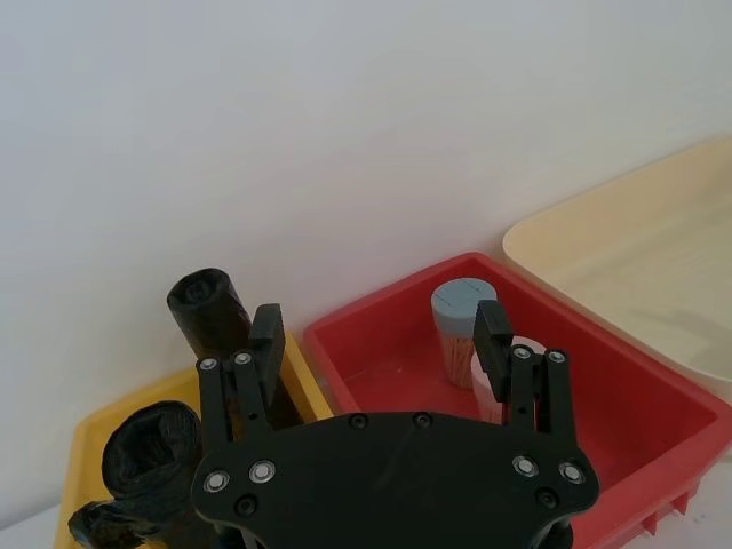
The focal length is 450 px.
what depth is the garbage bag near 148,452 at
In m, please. 0.189
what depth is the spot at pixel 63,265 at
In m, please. 0.324
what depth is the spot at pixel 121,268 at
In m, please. 0.338
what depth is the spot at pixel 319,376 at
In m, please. 0.377
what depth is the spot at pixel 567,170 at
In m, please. 0.452
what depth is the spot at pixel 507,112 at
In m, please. 0.396
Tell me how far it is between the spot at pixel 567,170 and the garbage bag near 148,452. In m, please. 0.435
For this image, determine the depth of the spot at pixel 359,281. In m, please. 0.407
